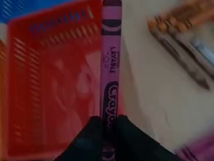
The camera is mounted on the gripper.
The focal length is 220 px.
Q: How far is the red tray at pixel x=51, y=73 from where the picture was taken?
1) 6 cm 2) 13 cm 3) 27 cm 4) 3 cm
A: 3) 27 cm
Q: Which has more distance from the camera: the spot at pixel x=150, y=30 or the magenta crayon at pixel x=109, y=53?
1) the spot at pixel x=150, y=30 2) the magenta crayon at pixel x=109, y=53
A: 1) the spot at pixel x=150, y=30
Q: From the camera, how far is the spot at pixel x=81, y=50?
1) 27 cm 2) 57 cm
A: 1) 27 cm
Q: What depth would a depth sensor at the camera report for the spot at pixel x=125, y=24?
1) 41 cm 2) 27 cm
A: 2) 27 cm
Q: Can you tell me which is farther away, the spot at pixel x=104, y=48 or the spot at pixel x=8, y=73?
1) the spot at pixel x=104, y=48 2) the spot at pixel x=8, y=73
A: 2) the spot at pixel x=8, y=73
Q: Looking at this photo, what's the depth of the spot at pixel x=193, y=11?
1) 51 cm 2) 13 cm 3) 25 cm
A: 3) 25 cm
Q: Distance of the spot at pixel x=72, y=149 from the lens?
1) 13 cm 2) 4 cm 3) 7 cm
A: 3) 7 cm
